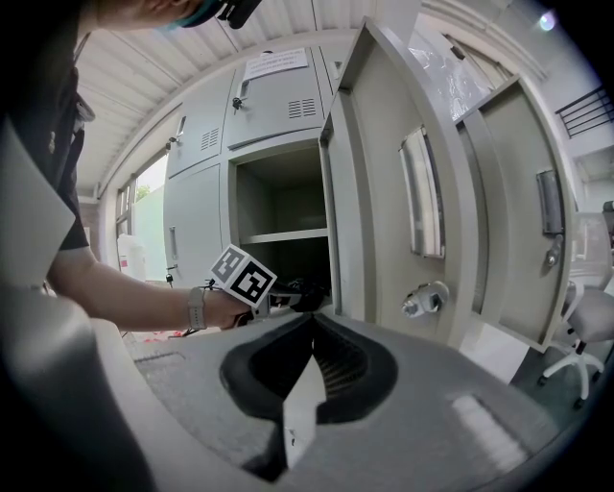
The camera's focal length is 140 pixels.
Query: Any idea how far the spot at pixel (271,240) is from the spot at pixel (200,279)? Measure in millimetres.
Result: 250 millimetres
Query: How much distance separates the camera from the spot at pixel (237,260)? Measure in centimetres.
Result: 20.6 centimetres
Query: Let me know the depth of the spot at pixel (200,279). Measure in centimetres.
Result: 36.8 centimetres
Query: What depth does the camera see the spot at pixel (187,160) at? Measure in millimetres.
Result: 355 millimetres
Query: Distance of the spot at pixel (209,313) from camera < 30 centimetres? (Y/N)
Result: Y
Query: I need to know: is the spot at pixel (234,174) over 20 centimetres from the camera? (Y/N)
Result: Y
